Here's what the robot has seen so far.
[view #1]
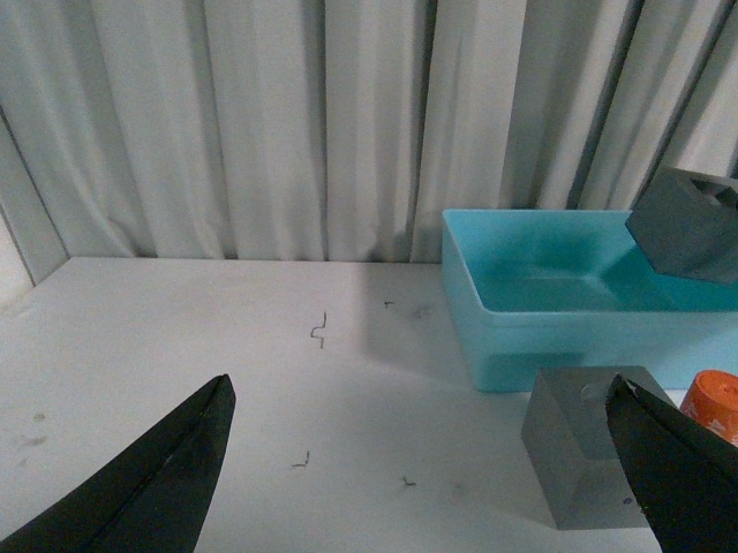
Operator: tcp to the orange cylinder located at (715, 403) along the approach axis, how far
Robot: About 0.171 m, forward only.
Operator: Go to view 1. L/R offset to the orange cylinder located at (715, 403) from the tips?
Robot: Approximately 0.249 m to the right.
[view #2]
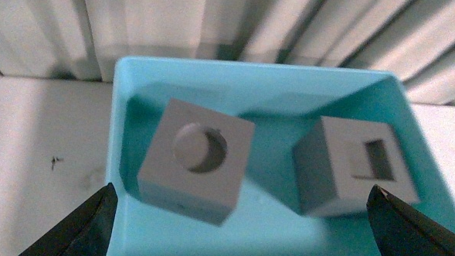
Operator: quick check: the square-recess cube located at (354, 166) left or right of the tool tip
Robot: Confirmed: right.
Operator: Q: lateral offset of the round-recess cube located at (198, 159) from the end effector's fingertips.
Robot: Maybe 0.017 m to the left.
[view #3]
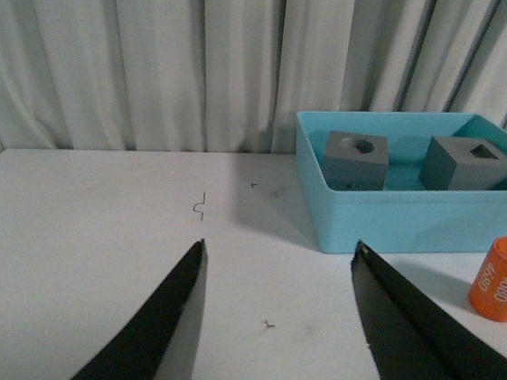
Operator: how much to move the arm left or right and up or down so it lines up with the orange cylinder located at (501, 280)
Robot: That's 0.250 m to the right and 0.203 m down.
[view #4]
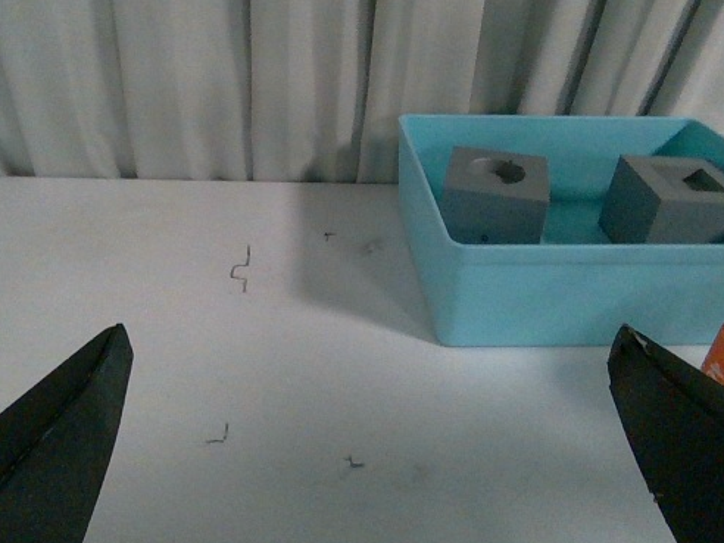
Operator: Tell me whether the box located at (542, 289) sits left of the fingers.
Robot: No
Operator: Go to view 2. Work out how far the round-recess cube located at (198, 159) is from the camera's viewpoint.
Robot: Around 0.288 m.
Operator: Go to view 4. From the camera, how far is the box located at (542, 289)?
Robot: Roughly 0.422 m from the viewpoint.
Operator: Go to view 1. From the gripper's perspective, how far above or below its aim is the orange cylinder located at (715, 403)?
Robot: 0.178 m down relative to the gripper axis.
